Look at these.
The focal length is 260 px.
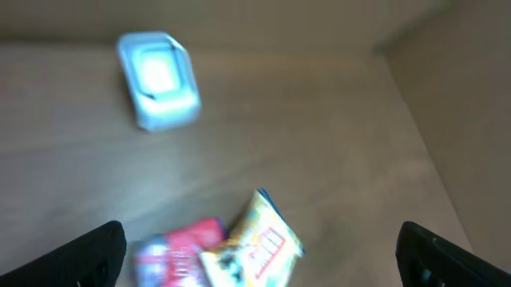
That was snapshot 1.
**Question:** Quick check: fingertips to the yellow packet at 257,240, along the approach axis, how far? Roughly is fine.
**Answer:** About 22 cm.

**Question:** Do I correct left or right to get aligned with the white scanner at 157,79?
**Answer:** Left.

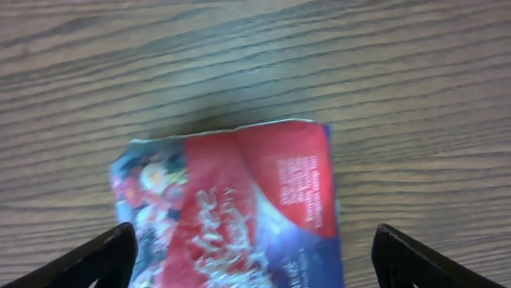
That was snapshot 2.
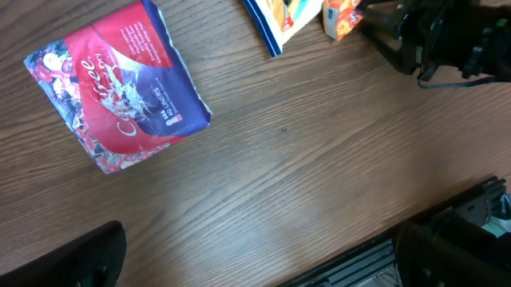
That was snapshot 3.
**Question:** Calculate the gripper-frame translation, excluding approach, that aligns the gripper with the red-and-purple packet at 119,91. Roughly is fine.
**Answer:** 12 cm left; 1 cm up.

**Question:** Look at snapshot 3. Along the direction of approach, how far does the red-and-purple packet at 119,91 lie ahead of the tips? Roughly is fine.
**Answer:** About 16 cm.

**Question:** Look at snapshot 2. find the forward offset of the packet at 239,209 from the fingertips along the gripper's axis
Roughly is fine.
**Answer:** About 3 cm.

